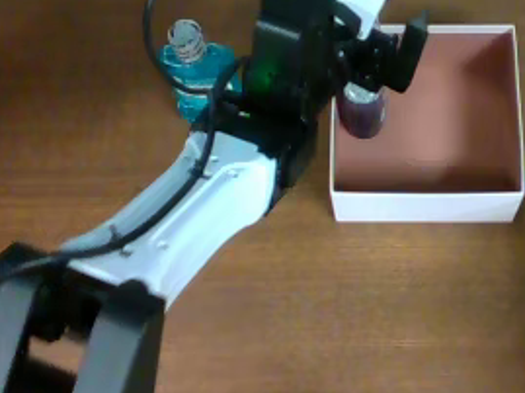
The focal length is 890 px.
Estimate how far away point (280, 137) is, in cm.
64.1
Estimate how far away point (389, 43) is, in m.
0.758
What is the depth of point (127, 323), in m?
0.449
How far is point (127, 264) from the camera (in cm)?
48.4
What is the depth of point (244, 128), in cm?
64.2
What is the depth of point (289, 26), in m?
0.632
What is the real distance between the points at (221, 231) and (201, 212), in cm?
3.6
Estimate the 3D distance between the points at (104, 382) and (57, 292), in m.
0.066
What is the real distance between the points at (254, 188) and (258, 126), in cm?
6.1
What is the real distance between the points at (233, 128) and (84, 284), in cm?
18.9
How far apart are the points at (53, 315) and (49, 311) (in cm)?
0.3
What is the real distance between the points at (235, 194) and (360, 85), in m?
0.245
